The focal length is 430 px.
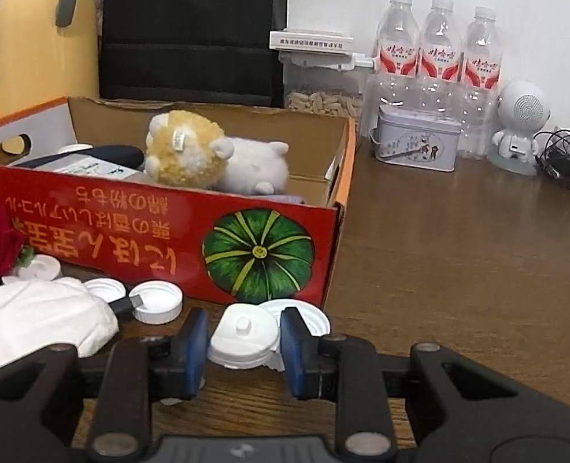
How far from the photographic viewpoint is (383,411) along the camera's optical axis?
0.223ft

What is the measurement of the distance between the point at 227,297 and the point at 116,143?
0.303 meters

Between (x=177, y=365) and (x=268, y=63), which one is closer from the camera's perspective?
(x=177, y=365)

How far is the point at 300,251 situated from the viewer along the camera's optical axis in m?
0.218

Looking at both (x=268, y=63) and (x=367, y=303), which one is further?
(x=268, y=63)

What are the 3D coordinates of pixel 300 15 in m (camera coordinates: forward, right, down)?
(0.590, 0.029, -0.324)

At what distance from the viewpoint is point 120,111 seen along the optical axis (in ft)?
1.442

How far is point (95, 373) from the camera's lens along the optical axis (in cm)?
8.5

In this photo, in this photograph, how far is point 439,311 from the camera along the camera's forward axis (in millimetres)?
257

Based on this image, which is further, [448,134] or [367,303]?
[448,134]

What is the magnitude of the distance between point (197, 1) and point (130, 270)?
415 millimetres

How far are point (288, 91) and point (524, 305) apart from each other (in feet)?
1.254

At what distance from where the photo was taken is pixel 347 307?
25.6 centimetres

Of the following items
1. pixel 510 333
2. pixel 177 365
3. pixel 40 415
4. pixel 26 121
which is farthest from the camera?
pixel 26 121

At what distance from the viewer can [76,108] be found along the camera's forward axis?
17.50 inches

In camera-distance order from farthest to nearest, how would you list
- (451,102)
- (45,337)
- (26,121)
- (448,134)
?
(451,102), (448,134), (26,121), (45,337)

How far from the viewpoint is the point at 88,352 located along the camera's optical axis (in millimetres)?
182

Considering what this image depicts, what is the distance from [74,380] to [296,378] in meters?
0.050

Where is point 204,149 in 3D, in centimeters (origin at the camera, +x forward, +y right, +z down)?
(27.5, -5.2, -5.4)

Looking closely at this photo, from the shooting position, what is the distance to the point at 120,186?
218 millimetres

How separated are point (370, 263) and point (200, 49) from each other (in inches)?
15.08

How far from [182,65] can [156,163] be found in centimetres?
31.8

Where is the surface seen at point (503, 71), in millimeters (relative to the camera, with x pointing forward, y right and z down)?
(574, 345, -241)
